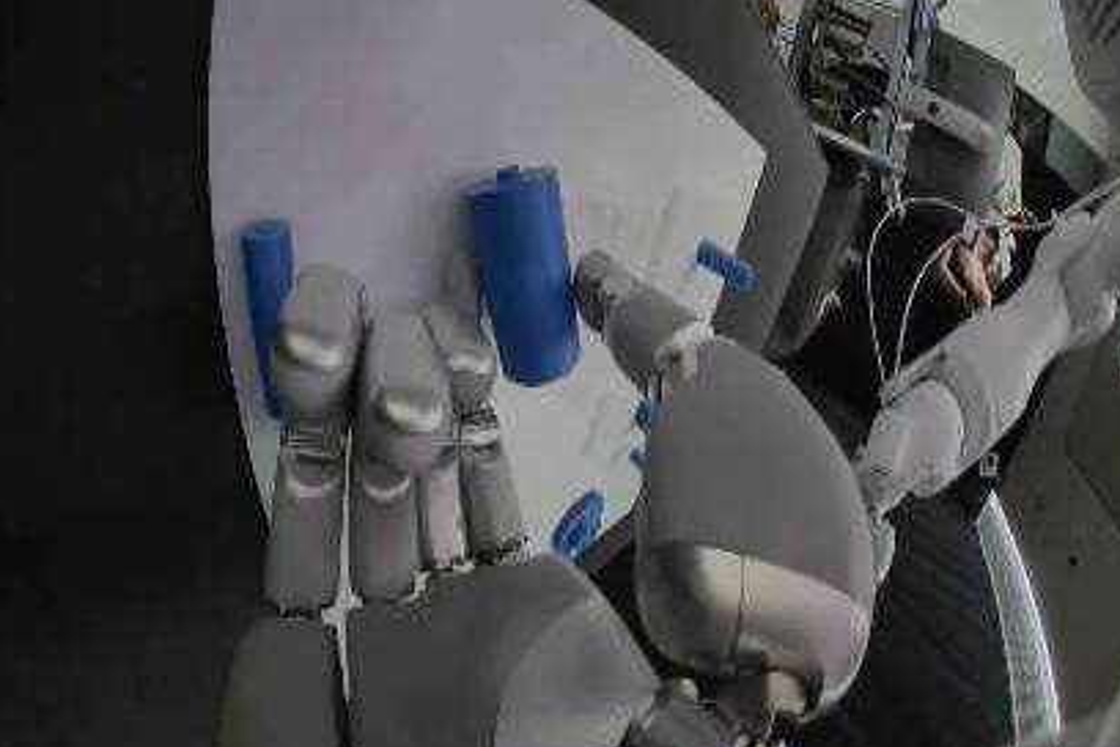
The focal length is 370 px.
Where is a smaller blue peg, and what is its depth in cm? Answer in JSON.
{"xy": [267, 278], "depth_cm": 8.2}
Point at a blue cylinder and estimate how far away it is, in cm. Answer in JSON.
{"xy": [528, 267], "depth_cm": 12.3}
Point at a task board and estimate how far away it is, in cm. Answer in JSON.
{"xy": [377, 75], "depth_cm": 9.3}
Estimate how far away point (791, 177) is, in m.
0.371
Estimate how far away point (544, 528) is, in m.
0.301
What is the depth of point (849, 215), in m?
1.033
